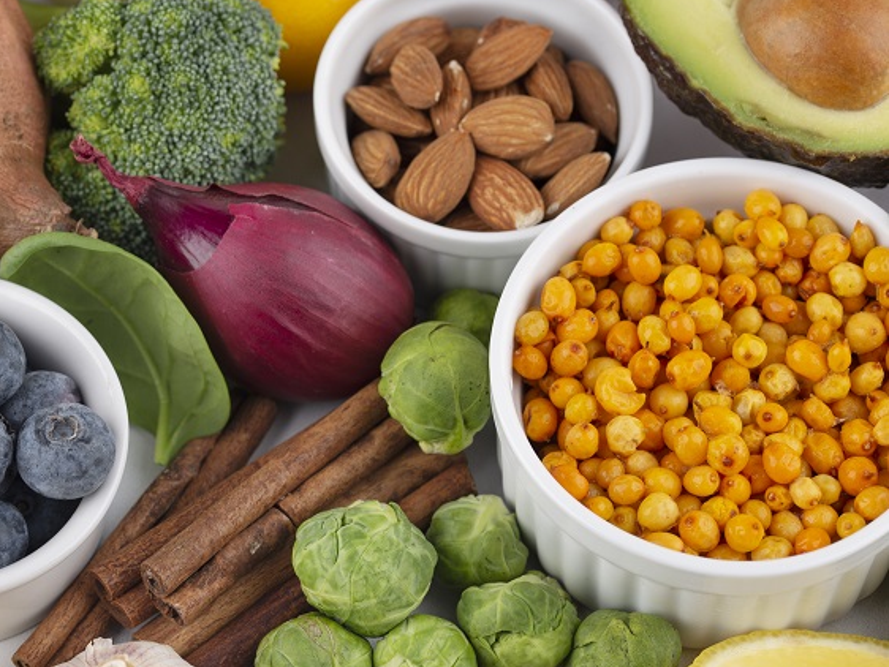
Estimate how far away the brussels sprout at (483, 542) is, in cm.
90.3
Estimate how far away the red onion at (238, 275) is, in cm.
92.1
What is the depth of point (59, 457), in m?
0.880
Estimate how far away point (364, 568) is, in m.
0.871
